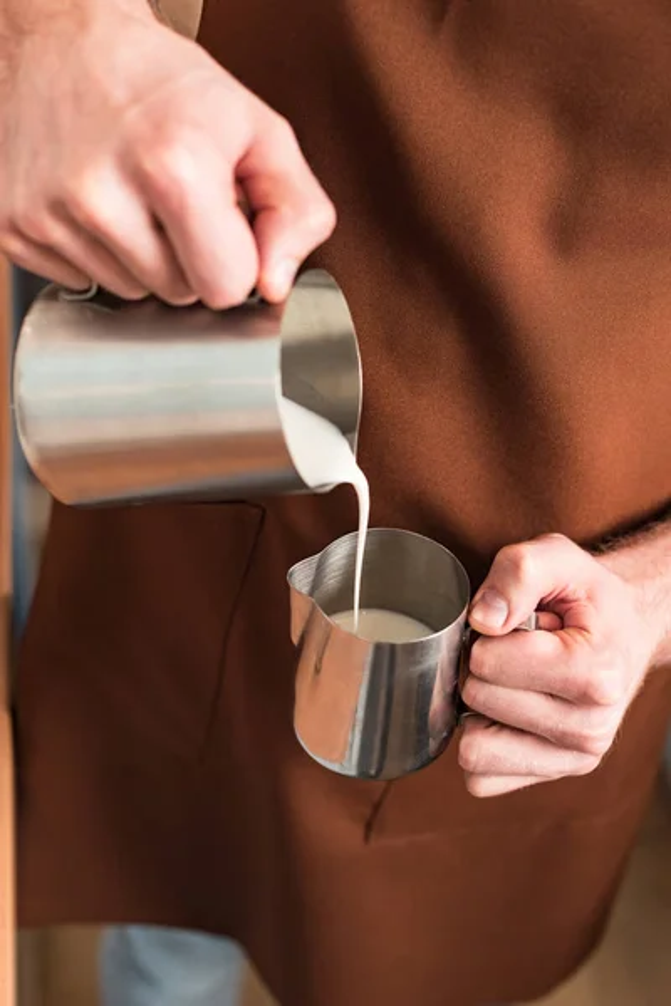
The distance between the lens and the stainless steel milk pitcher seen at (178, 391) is 58.1 cm.
